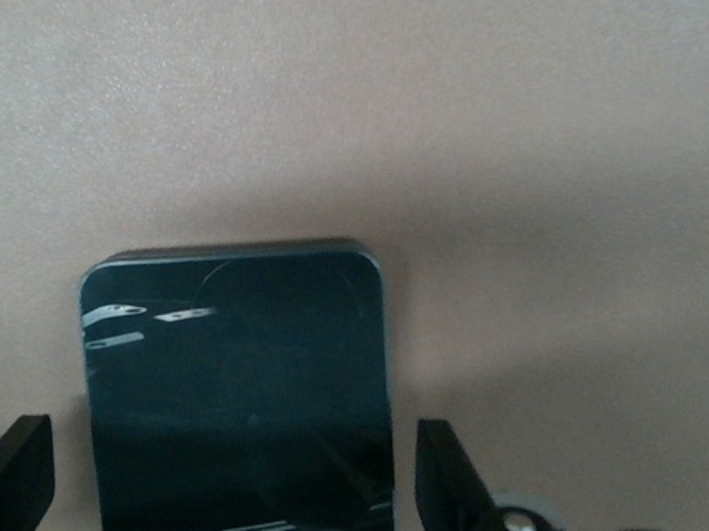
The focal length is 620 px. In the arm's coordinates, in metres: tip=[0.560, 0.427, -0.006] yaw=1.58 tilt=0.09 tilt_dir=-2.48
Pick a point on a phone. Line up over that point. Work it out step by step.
Phone: pixel (237, 407)
Where the gripper would land: (240, 434)
Gap right in the image ≈ 0.001 m
Gap up in the image ≈ 0.013 m
Image right, in the arm's axes = (cos(yaw), sin(yaw)) = (cos(1.58), sin(1.58)) = (-0.009, 1.000)
Image up, in the arm's axes = (-sin(yaw), cos(yaw)) = (-1.000, -0.009)
Move = gap right × image right + gap up × image up = 0.001 × (-0.009, 1.000) + 0.013 × (-1.000, -0.009) = (-0.013, 0.001) m
New position = tip + move = (0.560, 0.427) + (-0.013, 0.001) = (0.547, 0.428) m
Length of the move = √((-0.013)² + 0.001²) = 0.013 m
Lined up to begin with (within 0.02 m)? 0.013 < 0.02, so yes
